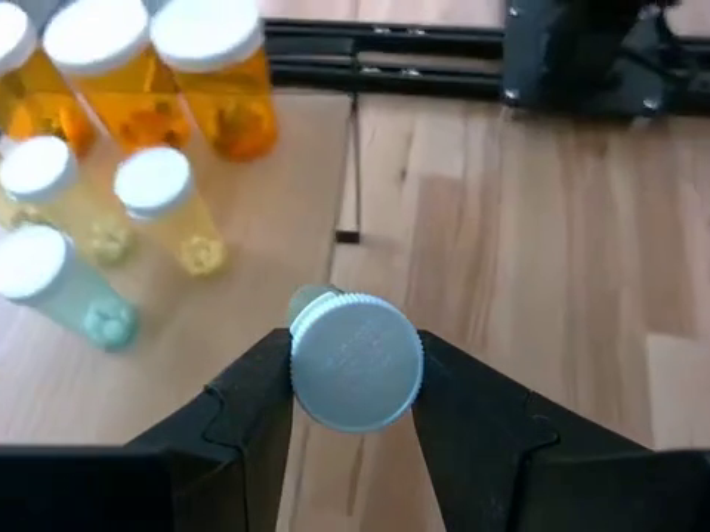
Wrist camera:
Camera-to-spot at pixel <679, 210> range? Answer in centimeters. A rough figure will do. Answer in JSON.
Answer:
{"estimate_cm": 38}
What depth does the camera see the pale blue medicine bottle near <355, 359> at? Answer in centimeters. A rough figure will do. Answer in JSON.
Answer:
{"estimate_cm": 9}
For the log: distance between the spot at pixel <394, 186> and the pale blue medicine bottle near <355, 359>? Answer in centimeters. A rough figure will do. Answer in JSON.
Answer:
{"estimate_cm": 32}
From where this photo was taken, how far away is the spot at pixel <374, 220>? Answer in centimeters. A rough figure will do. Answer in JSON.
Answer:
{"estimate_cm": 39}
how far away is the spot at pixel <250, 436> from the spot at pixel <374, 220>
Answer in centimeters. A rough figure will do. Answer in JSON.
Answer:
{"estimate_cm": 33}
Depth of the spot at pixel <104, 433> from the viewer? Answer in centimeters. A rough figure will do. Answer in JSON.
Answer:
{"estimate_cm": 18}
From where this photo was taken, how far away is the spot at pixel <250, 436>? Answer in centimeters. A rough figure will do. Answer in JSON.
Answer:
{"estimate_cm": 6}
